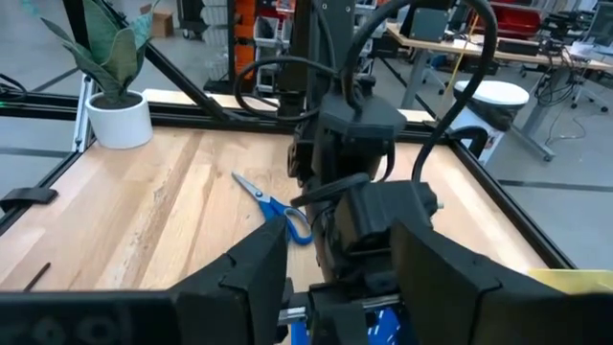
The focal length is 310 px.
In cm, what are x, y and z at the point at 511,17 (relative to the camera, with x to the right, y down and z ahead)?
(261.7, -200.5, 392.7)

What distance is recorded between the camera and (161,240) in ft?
1.31

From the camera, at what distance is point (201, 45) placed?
3659mm

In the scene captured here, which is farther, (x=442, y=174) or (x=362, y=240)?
(x=442, y=174)

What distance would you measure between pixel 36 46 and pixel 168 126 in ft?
12.37

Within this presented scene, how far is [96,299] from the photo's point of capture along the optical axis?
3.5 centimetres

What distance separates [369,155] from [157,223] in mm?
330

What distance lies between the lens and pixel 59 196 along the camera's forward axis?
0.44 meters

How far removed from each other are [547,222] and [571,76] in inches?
48.64

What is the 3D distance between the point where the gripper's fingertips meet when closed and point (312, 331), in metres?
0.11

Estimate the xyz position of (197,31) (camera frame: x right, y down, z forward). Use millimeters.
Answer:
(-1257, -1639, 3527)

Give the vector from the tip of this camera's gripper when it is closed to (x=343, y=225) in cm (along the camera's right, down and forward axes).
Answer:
(1.2, 1.4, 8.6)

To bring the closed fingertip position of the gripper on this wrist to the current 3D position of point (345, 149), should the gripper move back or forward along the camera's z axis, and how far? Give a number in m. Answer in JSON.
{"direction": "forward", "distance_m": 0.107}

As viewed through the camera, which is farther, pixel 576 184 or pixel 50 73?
pixel 50 73

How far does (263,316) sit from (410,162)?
1.940 ft

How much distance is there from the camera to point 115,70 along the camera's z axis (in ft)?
1.59

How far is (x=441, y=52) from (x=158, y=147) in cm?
202.5

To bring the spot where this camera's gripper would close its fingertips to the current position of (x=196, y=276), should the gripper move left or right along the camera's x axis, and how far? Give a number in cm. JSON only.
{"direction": "left", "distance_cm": 3.4}

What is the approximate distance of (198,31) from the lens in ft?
11.54

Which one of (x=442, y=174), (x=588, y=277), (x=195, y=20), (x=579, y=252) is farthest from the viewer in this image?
(x=195, y=20)

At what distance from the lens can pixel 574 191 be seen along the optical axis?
2.15 m

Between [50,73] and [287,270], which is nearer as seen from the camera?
[287,270]

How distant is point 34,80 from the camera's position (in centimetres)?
255.7

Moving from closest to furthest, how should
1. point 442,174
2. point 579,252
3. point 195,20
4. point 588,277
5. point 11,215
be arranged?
point 588,277 < point 11,215 < point 442,174 < point 579,252 < point 195,20

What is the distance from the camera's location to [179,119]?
2.068ft

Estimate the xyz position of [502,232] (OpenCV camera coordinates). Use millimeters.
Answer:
(304, 91, 480)

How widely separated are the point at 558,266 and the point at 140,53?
703mm
